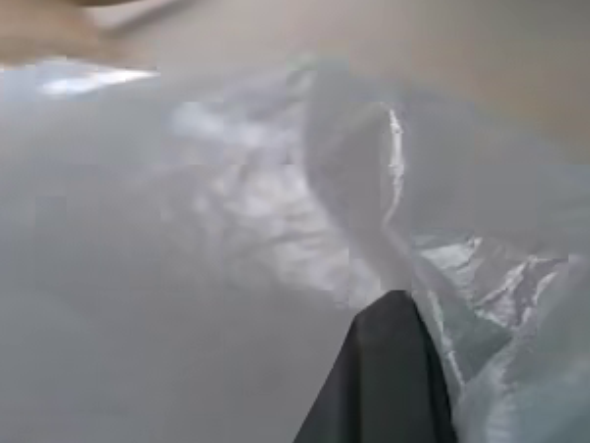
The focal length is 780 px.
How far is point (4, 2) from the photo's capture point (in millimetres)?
338

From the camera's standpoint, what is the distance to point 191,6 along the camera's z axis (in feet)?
1.29

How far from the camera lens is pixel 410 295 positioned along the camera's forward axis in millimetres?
82

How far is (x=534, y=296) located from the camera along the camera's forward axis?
8.5 centimetres

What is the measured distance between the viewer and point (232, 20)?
38.6 centimetres

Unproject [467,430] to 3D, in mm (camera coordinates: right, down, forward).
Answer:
(15, 19, 67)

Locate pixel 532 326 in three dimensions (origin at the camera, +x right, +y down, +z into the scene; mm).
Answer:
(25, 11, 80)

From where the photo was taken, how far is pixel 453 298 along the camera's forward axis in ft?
0.28

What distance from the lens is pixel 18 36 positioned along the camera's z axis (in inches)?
12.88

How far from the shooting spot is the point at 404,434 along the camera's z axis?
65 mm

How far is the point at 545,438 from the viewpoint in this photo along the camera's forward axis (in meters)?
0.07
